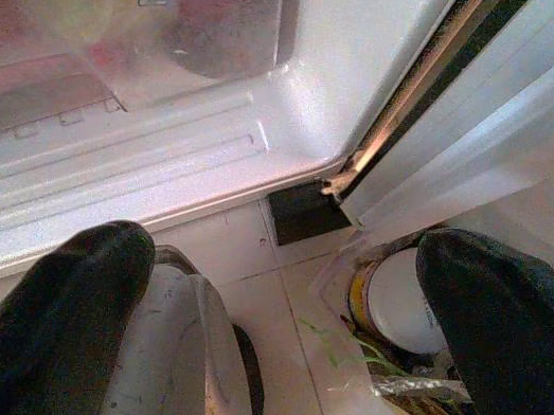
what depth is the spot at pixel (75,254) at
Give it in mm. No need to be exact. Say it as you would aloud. Seventy-two millimetres.
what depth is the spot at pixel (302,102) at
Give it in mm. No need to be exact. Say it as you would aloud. Four hundred thirty-one millimetres.
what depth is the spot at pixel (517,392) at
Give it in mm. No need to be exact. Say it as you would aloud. Seventy-three millimetres.
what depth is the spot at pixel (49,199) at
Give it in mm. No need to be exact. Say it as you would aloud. Four hundred twenty-five millimetres.
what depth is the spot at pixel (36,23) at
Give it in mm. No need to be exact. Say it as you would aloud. Two hundred eighty-nine millimetres.
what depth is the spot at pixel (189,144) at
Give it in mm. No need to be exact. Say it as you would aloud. Four hundred thirty-one millimetres.
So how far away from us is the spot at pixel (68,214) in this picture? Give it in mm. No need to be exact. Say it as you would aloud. Four hundred twenty-four millimetres.
